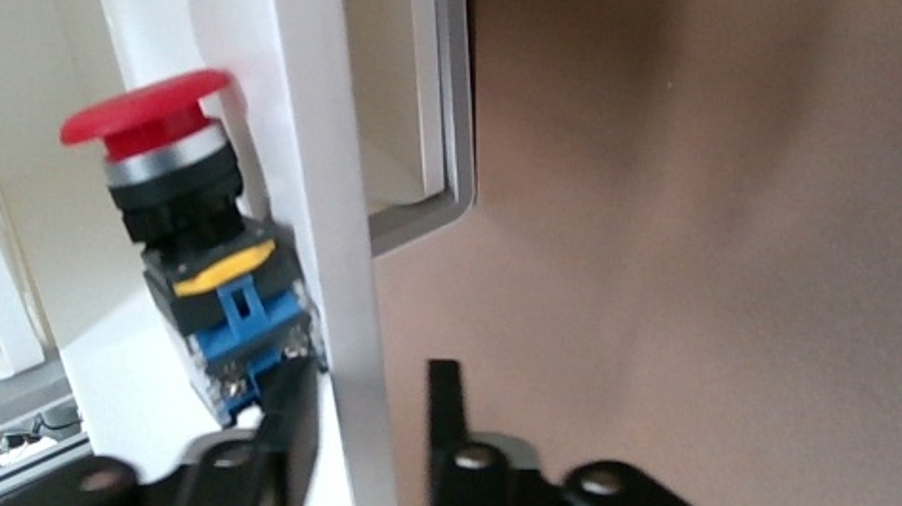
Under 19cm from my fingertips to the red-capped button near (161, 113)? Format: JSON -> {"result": true}
